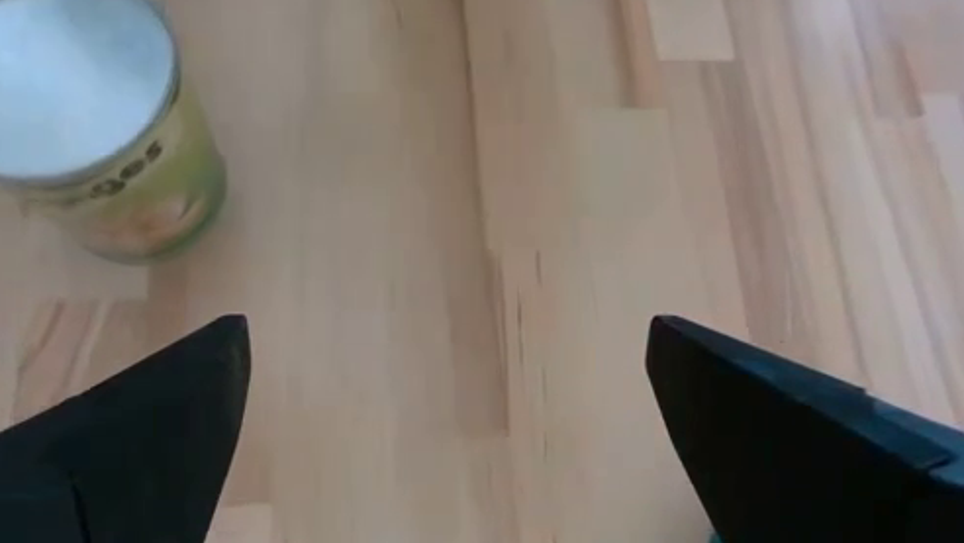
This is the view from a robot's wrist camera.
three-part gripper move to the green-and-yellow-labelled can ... left: 10.1 cm, up: 3.2 cm, forward: 7.0 cm
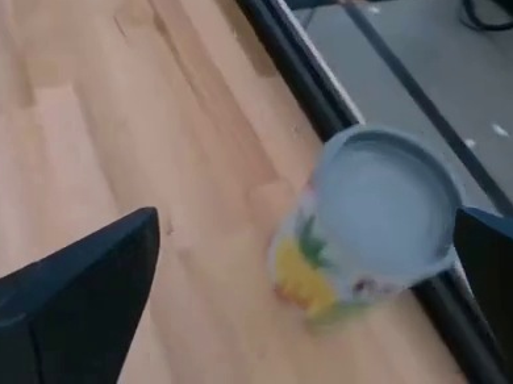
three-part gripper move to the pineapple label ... right: 2.8 cm, down: 3.2 cm, forward: 5.2 cm
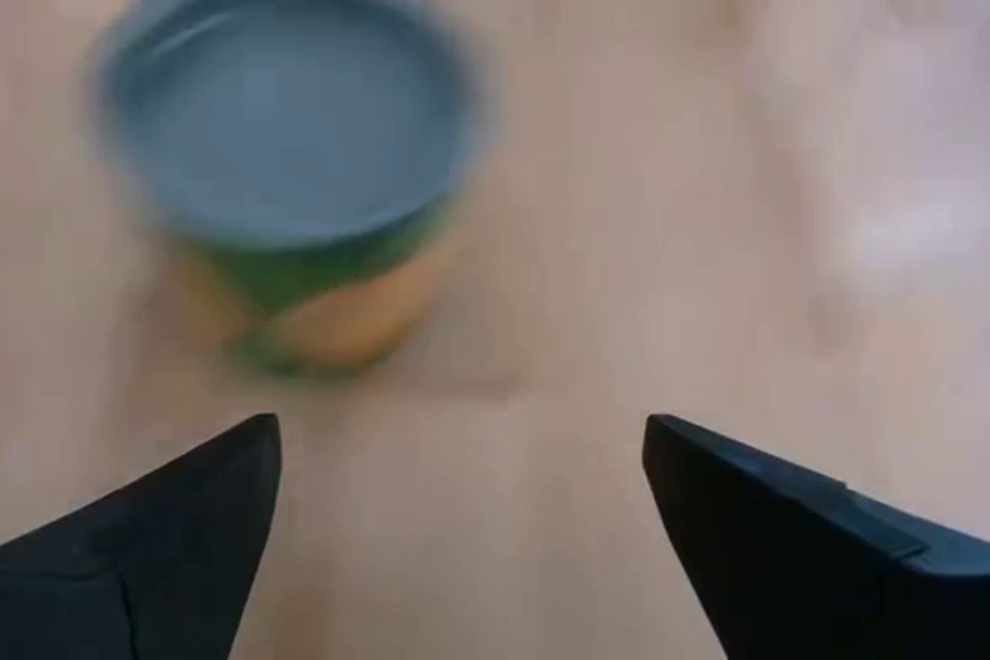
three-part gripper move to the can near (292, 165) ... left: 3.2 cm, up: 4.7 cm, forward: 1.0 cm
